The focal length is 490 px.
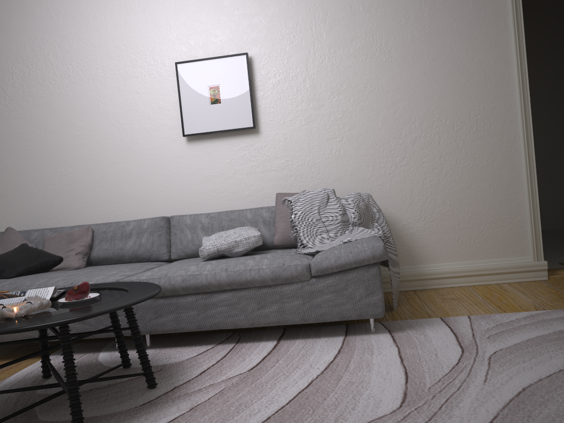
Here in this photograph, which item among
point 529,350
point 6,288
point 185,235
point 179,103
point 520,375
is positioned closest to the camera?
point 520,375

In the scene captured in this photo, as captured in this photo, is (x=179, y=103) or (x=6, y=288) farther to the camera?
(x=179, y=103)

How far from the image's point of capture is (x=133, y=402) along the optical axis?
2.02 m

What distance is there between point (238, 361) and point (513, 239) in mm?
2283

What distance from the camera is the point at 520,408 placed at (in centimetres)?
163

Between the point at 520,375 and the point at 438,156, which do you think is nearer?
the point at 520,375

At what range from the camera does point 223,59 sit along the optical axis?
3.73m

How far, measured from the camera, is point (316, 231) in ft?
10.5

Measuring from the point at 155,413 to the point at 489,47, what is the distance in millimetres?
3234

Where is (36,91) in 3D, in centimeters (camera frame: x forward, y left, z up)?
(398, 217, 99)

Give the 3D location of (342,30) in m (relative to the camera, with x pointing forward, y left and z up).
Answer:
(3.68, -0.31, 1.37)

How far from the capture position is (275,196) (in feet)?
12.4

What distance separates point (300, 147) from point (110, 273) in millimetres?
1643

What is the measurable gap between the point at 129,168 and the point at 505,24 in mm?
3059

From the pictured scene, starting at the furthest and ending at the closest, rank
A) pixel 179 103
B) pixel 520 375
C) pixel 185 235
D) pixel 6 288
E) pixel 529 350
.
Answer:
pixel 179 103 → pixel 185 235 → pixel 6 288 → pixel 529 350 → pixel 520 375

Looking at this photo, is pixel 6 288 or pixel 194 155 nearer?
pixel 6 288

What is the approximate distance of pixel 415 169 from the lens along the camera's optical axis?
3.66 metres

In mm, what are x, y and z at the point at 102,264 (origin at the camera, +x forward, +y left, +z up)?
(3622, 1480, -391)

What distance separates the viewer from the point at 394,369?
2098 millimetres

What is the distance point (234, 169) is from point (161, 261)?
0.89 metres

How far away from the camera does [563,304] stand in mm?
2884

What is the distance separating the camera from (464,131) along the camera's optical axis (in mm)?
3606

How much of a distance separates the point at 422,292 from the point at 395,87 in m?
1.53
